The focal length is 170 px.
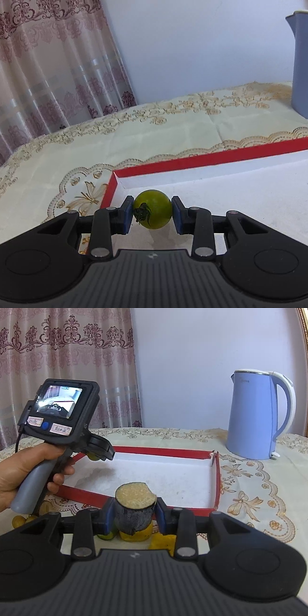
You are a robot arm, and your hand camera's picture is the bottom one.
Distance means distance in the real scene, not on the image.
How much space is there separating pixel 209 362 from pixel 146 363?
503 millimetres

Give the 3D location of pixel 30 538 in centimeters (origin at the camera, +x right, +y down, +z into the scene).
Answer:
(-4.9, 3.1, 5.3)

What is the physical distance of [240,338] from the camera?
0.769 m

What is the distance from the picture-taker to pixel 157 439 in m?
0.569

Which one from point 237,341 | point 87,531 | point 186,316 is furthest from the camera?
point 186,316

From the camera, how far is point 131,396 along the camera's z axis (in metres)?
1.383

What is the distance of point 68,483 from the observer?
33.7 cm

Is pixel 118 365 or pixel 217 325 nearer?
pixel 217 325

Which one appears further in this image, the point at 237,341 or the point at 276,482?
the point at 237,341

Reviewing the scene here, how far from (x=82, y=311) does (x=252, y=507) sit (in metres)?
1.378

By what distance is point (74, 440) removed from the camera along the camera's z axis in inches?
7.25

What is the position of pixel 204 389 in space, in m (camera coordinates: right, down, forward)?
(0.351, -0.476, 1.085)

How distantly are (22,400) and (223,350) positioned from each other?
1.273m

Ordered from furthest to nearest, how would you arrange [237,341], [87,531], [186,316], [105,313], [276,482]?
[105,313] > [186,316] > [237,341] > [276,482] > [87,531]

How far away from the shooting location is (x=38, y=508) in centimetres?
18.9

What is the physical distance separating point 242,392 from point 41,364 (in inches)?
40.56

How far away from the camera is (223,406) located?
1065 mm

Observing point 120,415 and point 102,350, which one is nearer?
point 102,350

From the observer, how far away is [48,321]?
0.665 metres

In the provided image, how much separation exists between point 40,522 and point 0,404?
1.027 m

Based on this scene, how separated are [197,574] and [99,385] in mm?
1308

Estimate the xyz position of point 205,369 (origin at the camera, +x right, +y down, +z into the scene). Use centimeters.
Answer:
(35.4, -60.3, 101.6)

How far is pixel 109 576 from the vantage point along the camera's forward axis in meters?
0.045
